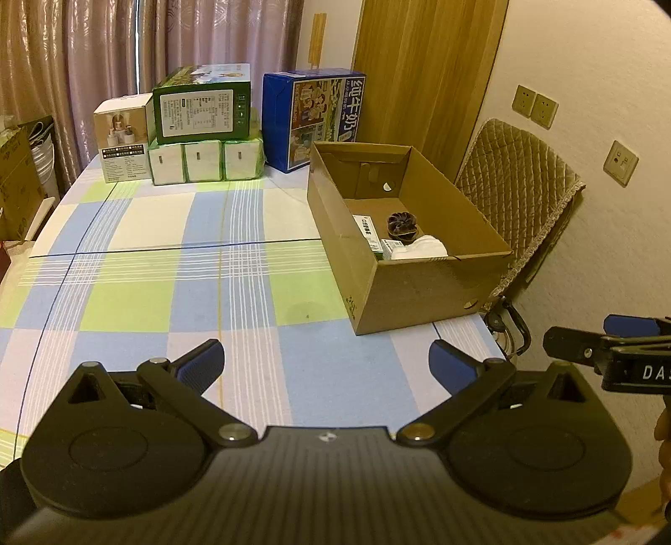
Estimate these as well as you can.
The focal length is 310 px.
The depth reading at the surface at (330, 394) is 340mm.
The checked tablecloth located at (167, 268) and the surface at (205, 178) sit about 270mm from each other.
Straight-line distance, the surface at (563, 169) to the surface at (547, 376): 826mm.
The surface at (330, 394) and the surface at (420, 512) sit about 321mm from each other.
